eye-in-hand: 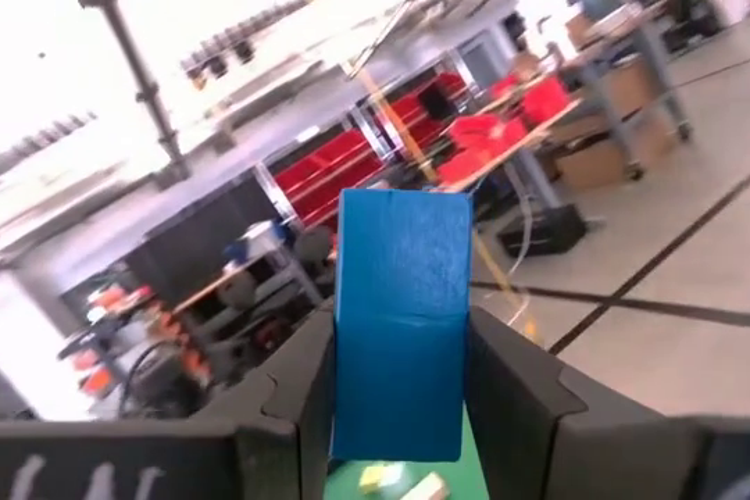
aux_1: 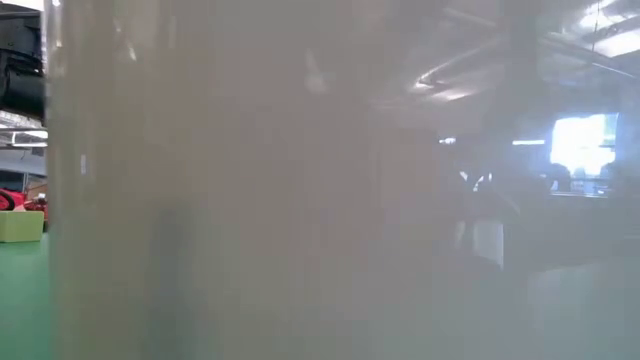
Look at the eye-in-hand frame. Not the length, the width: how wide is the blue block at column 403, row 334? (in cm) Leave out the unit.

2.8

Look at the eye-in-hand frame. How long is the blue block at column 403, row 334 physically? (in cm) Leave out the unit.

5.7

